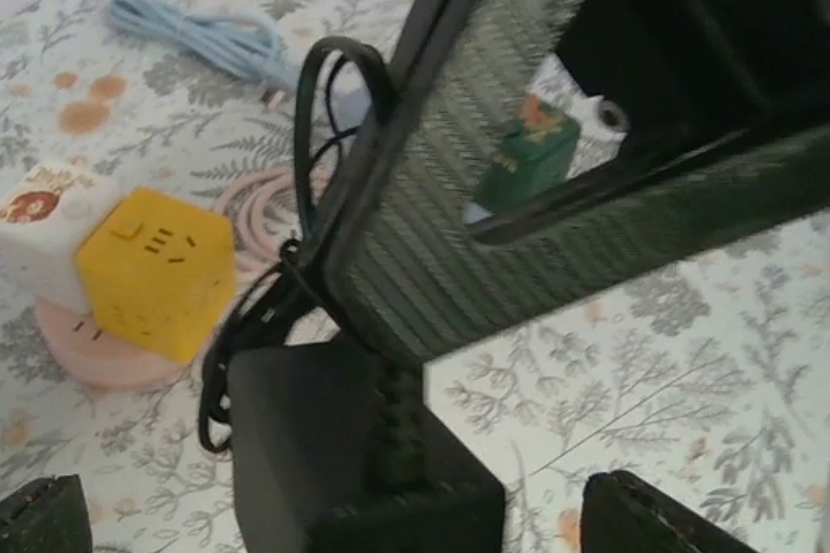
Prompt: If this image were mirrored left-to-right, would the yellow cube at (x=156, y=269) then be to the right or left of the plug?
Response: right

Prompt: Were the pink disc moved across to the gripper's other side, would it appear left of the gripper in the image?
Response: no

Prompt: If the two objects were actually the same size, which would look bigger in the image, the plug or the white cube at (x=44, y=206)?
Response: the plug

Prompt: To swap the pink disc and the plug, which way should someone at the camera slide the plug, right or left?
Response: left

Prompt: With image rows numbered from the top starting at zero, is the row number of the pink disc smaller than that of the white cube at (x=44, y=206)?
Response: no

Prompt: If someone denied that the plug is farther from the camera than the yellow cube at (x=156, y=269), would they be right or wrong?
Response: right

